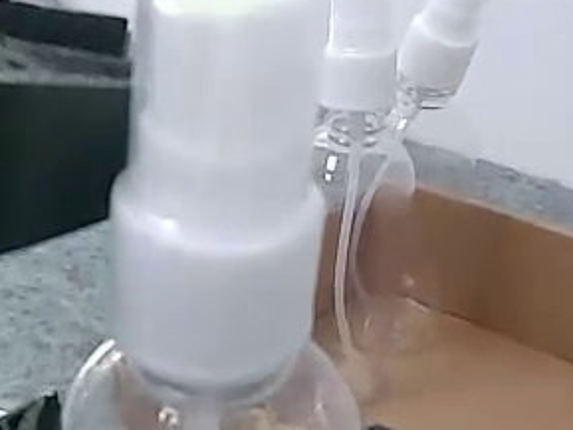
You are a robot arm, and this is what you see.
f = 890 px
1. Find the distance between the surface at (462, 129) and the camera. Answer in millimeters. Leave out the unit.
521
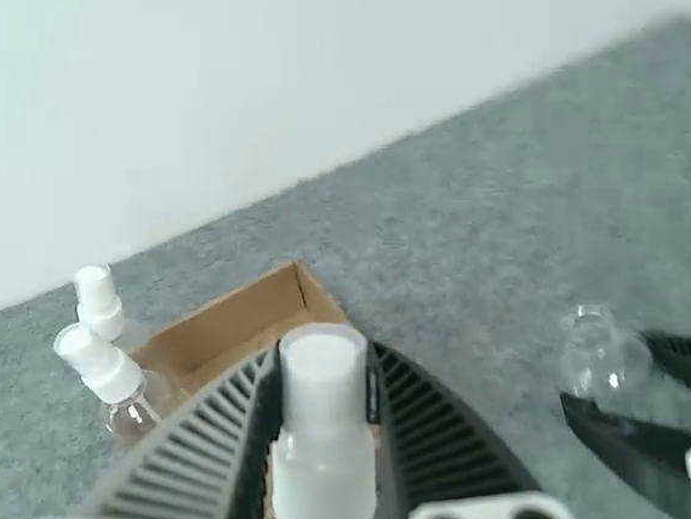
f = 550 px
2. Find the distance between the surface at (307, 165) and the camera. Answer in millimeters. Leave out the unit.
555
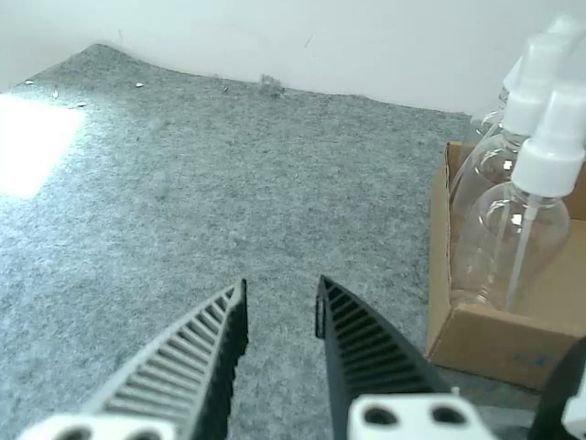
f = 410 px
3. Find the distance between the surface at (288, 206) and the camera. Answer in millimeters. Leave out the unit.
360
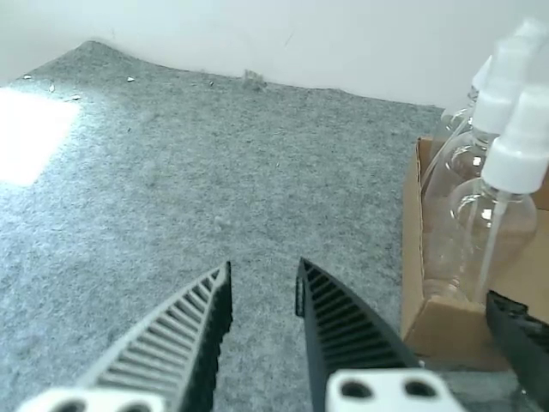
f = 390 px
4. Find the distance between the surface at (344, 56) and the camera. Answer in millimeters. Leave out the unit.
469
